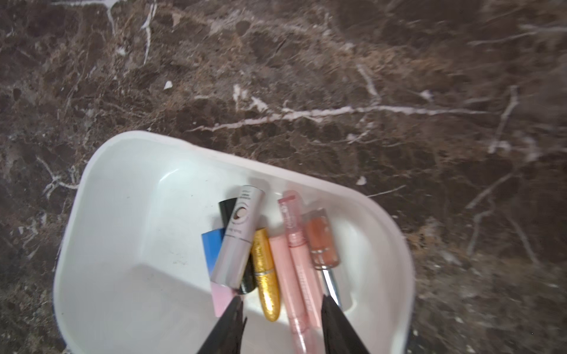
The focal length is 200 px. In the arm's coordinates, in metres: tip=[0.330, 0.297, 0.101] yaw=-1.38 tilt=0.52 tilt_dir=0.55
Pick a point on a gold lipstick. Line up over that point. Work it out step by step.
Gold lipstick: at (264, 272)
Spot straight below the gripper: (300, 243)
Error right in the image ≈ -0.030 m
Error up in the image ≈ -0.024 m
Image right, in the arm's axes = (cos(yaw), sin(yaw)) = (cos(-1.38), sin(-1.38)) = (0.190, -0.982)
Image up, in the arm's axes = (-sin(yaw), cos(yaw)) = (0.982, 0.190)
Move = error right * image right + error up * image up = -0.030 * (0.190, -0.982) + (-0.024) * (0.982, 0.190) = (-0.029, 0.025) m
New position = tip + move = (0.330, 0.297) + (-0.029, 0.025) = (0.301, 0.322) m
Distance to move = sqrt((-0.029)^2 + 0.025^2) = 0.038 m
Lined up before moving (within 0.02 m)? 0.038 >= 0.02, so no
